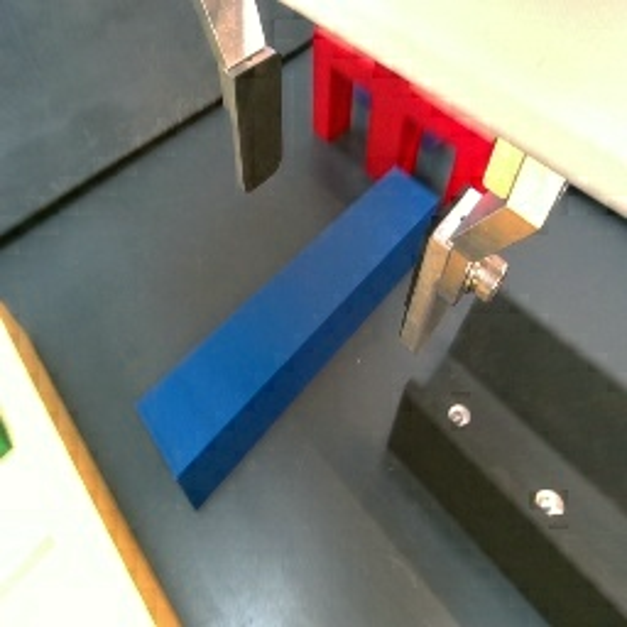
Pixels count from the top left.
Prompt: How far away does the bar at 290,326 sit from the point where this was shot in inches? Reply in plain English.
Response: It's about 8.0 inches away.

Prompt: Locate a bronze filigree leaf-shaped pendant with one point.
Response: I can't find the bronze filigree leaf-shaped pendant in this picture.

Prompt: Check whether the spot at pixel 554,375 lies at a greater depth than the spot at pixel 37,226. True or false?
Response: false

